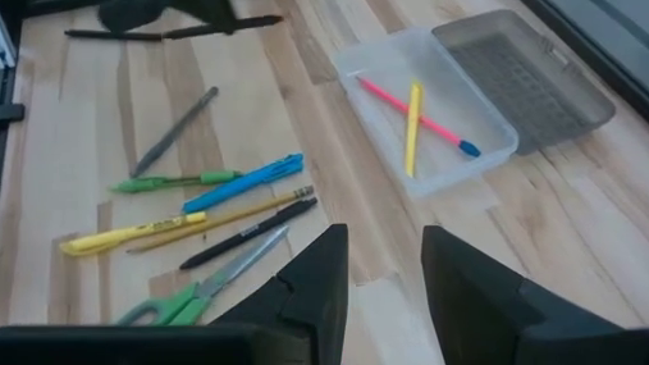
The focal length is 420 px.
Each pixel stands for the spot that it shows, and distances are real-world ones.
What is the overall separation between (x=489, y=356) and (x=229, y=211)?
0.386 meters

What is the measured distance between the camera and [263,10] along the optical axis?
0.625 m

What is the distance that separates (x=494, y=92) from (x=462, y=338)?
48.9 cm

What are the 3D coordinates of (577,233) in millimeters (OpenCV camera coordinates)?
(254, 51, 403)

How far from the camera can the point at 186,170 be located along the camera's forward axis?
466 mm

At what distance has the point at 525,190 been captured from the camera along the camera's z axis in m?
0.434

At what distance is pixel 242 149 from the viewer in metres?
0.480

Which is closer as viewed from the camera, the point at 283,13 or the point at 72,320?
the point at 72,320

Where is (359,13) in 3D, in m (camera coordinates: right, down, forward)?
(0.052, -0.253, 0.614)

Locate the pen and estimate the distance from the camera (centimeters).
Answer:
[173,30], 60.8 centimeters

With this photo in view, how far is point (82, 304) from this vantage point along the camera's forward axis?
38.8 centimetres

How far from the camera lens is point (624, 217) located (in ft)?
1.349

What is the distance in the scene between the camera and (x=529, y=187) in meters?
0.436

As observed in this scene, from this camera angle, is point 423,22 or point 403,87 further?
point 423,22

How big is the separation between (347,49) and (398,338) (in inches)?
14.10

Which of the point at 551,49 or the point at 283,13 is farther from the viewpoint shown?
the point at 283,13

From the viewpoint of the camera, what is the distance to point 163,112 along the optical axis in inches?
20.36

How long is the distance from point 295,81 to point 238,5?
0.640 ft

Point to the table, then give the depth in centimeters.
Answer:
(233, 96), 52.7 centimeters
